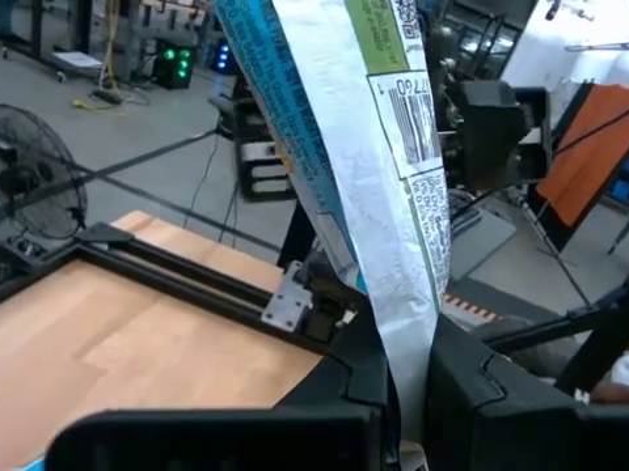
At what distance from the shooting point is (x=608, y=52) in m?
4.23

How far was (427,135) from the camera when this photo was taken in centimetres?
8.3

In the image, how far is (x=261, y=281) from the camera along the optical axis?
2.369 feet

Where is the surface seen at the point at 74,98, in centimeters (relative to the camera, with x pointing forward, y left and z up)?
(360.4, 193.5, 110.7)

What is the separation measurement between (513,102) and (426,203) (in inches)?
7.22

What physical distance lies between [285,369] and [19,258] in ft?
1.17

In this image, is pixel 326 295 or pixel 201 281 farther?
pixel 201 281

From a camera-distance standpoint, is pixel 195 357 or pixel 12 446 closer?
pixel 12 446

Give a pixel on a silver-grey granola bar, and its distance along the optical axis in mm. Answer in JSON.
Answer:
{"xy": [362, 170], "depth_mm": 75}

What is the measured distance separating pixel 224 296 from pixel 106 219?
1.91m

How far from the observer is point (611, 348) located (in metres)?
0.52

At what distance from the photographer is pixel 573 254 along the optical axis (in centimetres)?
413.8

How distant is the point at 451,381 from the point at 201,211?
2.72 m

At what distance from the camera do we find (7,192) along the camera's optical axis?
1.79 m

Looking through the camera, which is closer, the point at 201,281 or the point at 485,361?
the point at 485,361

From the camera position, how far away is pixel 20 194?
1.77 m

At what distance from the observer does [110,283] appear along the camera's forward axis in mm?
608

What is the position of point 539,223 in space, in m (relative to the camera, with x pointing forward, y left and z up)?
(4.675, -2.594, 0.145)
